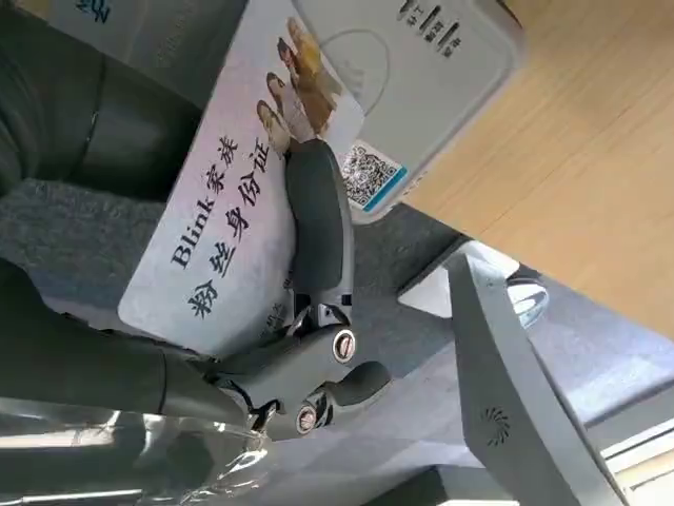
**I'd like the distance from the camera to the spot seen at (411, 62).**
~14cm.

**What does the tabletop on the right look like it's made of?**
Light wood or wood laminate

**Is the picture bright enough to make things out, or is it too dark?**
Bright enough

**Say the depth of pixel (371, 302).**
~161cm.

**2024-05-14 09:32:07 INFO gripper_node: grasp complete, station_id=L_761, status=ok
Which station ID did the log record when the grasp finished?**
The log recorded the station ID as L_761.

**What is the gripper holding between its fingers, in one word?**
Card

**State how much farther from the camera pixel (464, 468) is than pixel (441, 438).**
~49cm.

